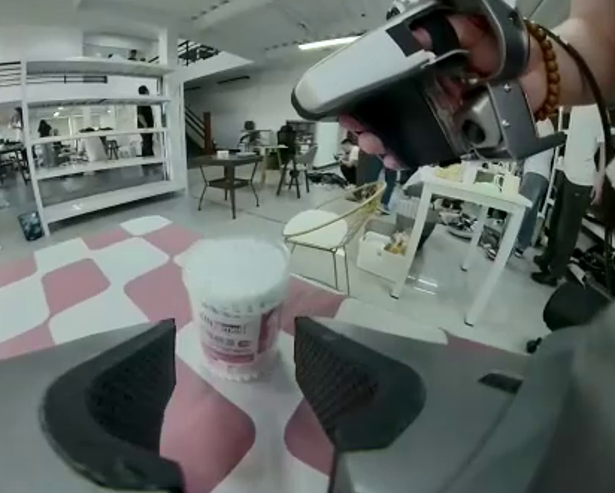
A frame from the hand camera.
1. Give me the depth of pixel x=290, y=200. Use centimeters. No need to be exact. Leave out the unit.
319
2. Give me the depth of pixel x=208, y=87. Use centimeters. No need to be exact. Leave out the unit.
483
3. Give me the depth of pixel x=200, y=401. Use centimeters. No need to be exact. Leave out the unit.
11
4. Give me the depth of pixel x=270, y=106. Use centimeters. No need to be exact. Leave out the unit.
491
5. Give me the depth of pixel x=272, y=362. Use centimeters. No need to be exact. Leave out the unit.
14
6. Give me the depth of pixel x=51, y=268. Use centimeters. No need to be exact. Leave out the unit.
15
